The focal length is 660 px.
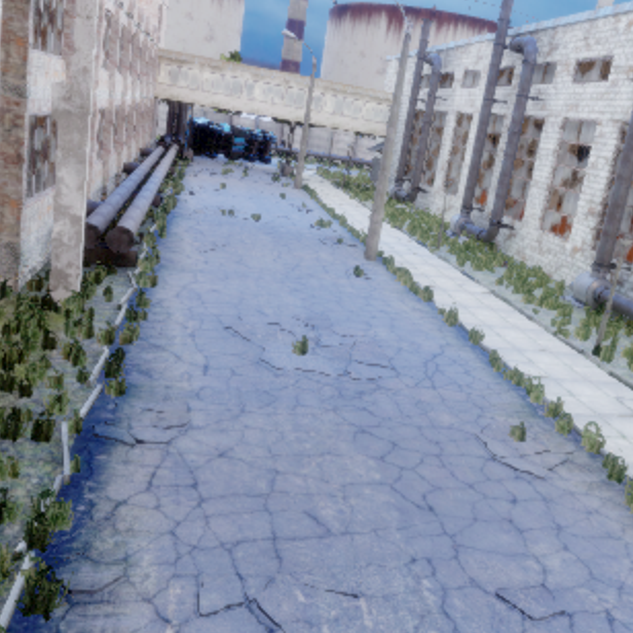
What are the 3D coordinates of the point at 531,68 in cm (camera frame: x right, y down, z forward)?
(1018, -1171, 2964)

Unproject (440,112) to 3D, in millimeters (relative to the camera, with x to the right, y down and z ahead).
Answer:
(8724, -14201, 44197)

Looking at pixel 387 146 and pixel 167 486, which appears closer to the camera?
pixel 167 486

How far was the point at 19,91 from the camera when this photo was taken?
14817mm

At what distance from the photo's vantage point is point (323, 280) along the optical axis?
21.6m

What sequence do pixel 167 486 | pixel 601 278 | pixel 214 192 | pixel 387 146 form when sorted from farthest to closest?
1. pixel 214 192
2. pixel 387 146
3. pixel 601 278
4. pixel 167 486

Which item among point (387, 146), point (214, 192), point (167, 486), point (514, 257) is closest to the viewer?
point (167, 486)

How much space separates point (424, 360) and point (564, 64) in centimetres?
2013

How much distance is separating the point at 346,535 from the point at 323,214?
28896 mm

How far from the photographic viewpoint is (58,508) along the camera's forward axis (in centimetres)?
797

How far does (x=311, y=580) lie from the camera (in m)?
7.65

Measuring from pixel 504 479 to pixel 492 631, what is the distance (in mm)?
3538

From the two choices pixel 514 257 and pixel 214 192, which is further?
pixel 214 192

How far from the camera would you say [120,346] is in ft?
45.2

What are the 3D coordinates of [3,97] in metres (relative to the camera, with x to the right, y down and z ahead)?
(-6.71, -4.80, 14.81)

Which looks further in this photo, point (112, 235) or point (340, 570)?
point (112, 235)

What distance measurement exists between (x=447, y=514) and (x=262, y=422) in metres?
3.57

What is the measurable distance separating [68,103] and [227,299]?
617cm

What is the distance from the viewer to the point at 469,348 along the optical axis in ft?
55.3

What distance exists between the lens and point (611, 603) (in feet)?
25.9

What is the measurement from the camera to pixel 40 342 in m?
13.4

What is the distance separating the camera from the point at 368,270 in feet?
78.5

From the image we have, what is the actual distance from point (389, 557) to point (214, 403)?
4.67m
